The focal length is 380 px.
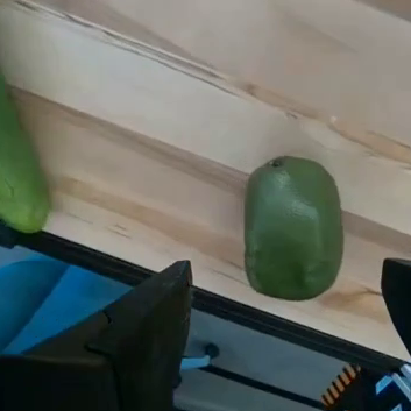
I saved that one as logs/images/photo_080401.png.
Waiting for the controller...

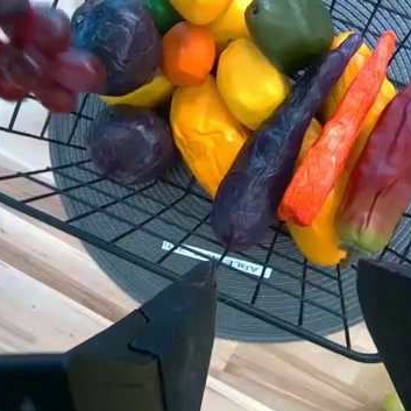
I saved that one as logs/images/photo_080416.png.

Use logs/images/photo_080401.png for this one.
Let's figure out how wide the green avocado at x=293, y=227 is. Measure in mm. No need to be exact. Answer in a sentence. My estimate is 43 millimeters.
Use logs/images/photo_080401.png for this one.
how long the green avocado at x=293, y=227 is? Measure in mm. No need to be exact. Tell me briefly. close to 64 millimeters
